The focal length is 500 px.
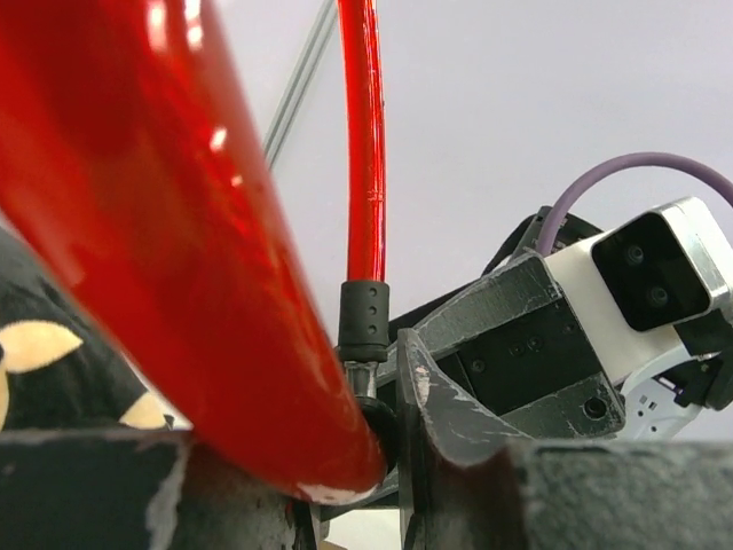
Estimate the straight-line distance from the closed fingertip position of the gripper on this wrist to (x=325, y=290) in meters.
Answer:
0.85

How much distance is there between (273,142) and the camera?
3.341 ft

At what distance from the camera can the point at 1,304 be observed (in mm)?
426

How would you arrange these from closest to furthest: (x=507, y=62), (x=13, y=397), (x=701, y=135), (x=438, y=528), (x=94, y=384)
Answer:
(x=438, y=528)
(x=13, y=397)
(x=94, y=384)
(x=701, y=135)
(x=507, y=62)

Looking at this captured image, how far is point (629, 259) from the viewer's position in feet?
0.64

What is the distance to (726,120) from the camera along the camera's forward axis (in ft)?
2.36

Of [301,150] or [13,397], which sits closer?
[13,397]

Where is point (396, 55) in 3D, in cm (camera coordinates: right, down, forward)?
(5.7, -40.9, 92.0)

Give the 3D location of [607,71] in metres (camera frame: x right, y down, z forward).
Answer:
(0.385, -0.324, 0.781)

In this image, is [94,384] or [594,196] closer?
[94,384]

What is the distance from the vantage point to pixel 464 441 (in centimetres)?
7.0

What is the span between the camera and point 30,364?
42.4 cm

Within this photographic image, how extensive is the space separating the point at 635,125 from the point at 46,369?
842 millimetres

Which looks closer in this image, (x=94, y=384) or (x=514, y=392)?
(x=514, y=392)

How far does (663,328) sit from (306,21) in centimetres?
93.4

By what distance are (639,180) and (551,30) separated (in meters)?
0.29

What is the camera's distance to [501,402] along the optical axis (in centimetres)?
19.0

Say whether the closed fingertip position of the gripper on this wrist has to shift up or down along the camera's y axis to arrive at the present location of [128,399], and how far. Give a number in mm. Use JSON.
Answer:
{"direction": "down", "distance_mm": 107}

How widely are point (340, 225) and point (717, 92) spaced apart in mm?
649

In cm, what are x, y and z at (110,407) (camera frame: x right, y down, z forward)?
(-25.1, 13.0, 48.4)

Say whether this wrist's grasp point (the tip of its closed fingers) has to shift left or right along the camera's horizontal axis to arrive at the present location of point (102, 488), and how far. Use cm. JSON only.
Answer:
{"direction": "left", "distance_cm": 1.7}

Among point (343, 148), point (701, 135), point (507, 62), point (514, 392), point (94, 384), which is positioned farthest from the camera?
point (343, 148)

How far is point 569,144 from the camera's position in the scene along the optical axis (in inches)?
31.87

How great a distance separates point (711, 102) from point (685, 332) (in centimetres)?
71.5

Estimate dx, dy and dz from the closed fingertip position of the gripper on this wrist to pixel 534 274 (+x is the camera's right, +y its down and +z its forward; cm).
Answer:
(6.7, -1.9, 4.4)

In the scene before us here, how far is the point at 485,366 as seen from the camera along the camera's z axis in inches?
7.53

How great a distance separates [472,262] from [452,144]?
0.21 m
